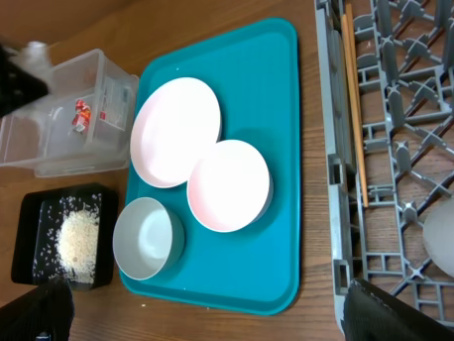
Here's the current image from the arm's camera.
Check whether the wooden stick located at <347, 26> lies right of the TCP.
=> yes
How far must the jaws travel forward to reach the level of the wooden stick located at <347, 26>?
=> The wooden stick located at <347, 26> is 36.7 cm ahead.
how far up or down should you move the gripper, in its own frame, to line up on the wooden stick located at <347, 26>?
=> In the end effector's frame, the vertical correction needed to align with the wooden stick located at <347, 26> is 7.7 cm up.
